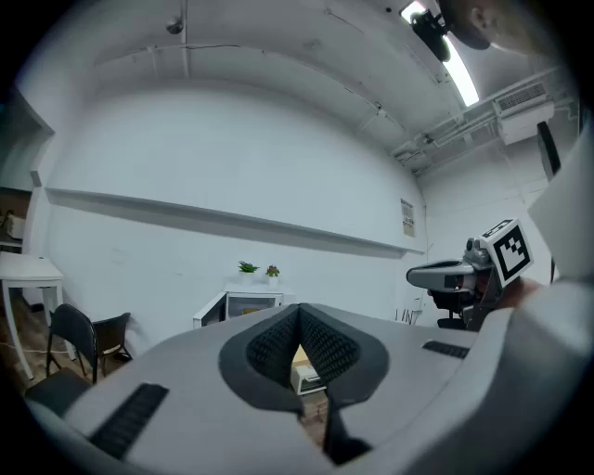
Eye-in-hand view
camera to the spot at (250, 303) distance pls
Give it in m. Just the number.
0.837
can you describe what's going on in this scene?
it's a fisheye view of a plain room with white walls, with gripper jaws in the foreground and another gripper-like device with a black and white marker cube held up on the right. there's a dark chair and a white table on the left, and a white cabinet with some greenery on it by the back wall. a bright strip light hangs from the ceiling.
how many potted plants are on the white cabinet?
two plants
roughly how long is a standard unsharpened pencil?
about 19 cm
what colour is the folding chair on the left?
the folding chair is black.
